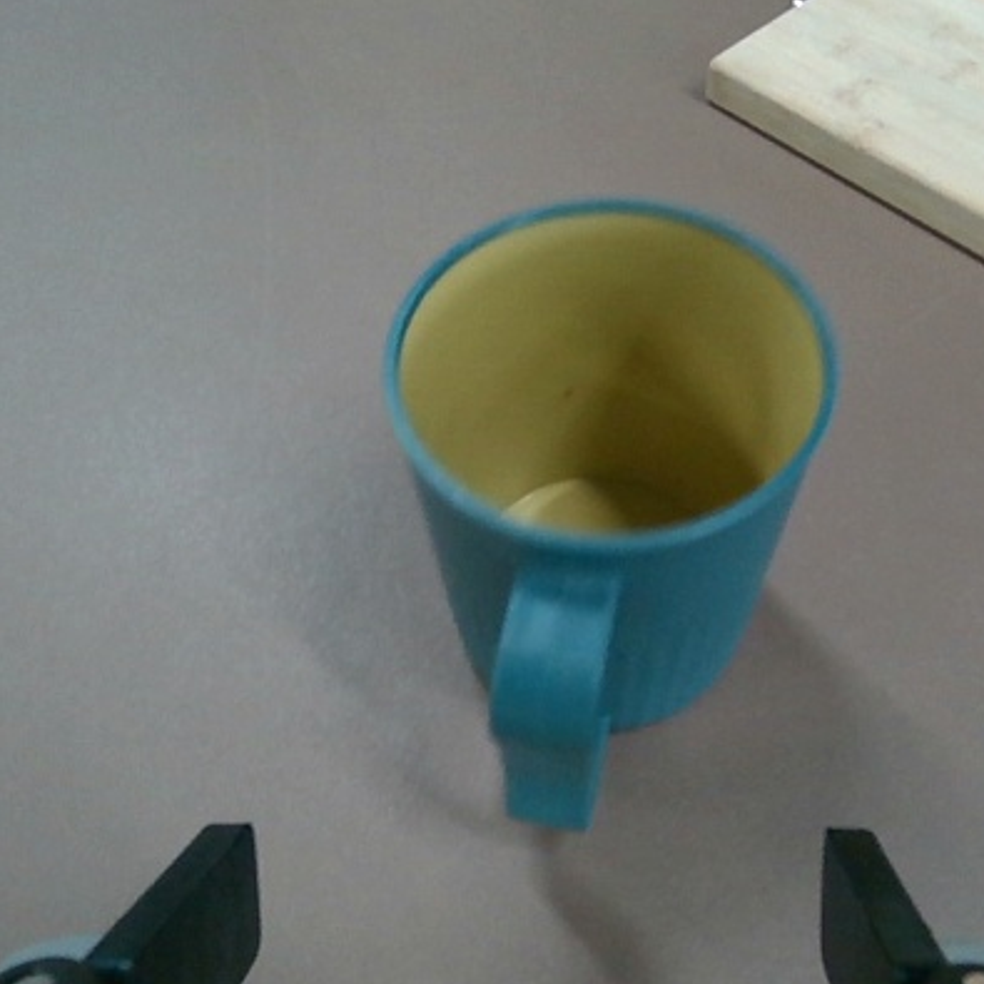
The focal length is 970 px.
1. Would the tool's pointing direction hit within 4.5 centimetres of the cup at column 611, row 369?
No
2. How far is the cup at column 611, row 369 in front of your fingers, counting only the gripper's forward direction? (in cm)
7.2 centimetres ahead.
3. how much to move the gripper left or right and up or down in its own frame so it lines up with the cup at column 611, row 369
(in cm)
It's 1.3 centimetres to the right and 9.1 centimetres up in the gripper's frame.
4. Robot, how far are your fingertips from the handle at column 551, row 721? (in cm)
Estimated at 3.1 centimetres.
